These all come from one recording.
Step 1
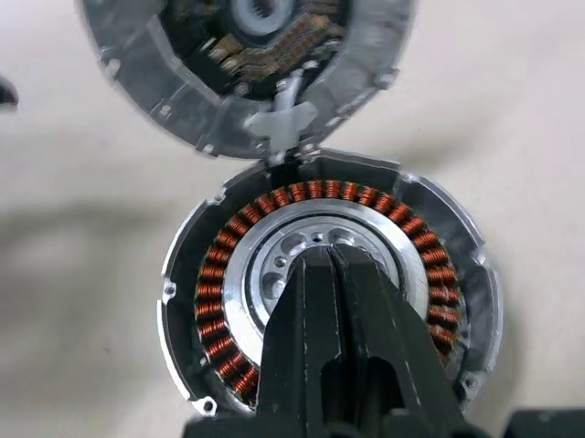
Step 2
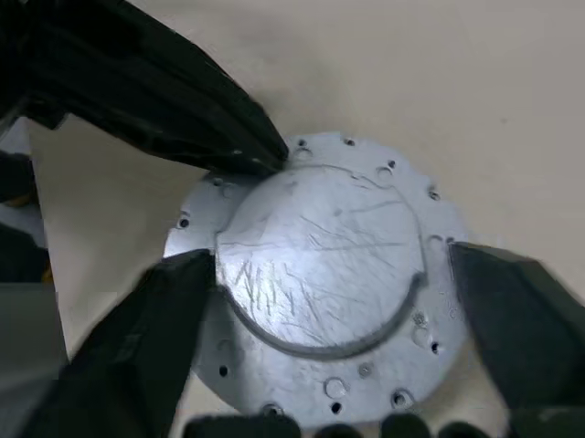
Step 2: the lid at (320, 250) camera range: 9.9 centimeters
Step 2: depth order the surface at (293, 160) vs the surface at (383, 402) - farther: the surface at (293, 160)
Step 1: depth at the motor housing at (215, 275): 11.2 centimeters
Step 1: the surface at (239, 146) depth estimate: 11.6 centimeters
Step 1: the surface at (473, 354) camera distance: 10.0 centimeters
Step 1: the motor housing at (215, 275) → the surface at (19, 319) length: 7.9 centimeters
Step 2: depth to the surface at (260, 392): 8.9 centimeters
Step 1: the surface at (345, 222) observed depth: 11.1 centimeters
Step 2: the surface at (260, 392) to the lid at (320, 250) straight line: 3.9 centimeters
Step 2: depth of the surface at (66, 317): 13.5 centimeters
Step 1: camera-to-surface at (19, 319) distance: 12.9 centimeters
